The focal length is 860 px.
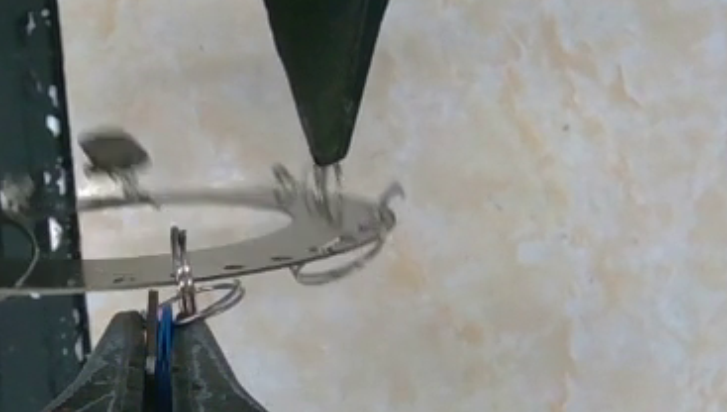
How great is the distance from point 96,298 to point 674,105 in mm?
333

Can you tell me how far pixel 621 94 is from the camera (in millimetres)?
505

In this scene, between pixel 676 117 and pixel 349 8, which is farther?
pixel 676 117

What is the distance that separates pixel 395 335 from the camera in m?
0.481

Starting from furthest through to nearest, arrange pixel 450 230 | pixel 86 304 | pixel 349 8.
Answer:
pixel 450 230 → pixel 86 304 → pixel 349 8

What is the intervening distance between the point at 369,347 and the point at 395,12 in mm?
185

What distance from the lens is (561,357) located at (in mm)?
495

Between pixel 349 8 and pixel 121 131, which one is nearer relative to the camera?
pixel 349 8

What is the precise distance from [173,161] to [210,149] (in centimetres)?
2.2

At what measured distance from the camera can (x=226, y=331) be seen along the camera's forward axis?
18.37 inches

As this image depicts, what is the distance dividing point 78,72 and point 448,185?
214mm

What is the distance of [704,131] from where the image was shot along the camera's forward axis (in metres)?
0.511

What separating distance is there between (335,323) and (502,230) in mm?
104

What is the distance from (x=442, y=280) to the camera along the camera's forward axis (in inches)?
19.14

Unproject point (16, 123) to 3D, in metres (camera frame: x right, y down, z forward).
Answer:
(-0.192, -0.046, 0.452)

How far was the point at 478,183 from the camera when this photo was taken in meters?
0.491

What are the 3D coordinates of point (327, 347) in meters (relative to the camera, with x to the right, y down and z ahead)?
(-0.021, 0.078, 0.475)

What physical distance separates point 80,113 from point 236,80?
0.089 meters

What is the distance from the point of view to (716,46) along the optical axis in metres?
0.514

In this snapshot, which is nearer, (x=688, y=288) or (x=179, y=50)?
(x=179, y=50)

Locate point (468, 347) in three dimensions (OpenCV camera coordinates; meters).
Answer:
(0.054, 0.077, 0.487)

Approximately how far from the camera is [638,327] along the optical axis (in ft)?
1.646

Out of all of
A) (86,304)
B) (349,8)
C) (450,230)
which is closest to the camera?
(349,8)
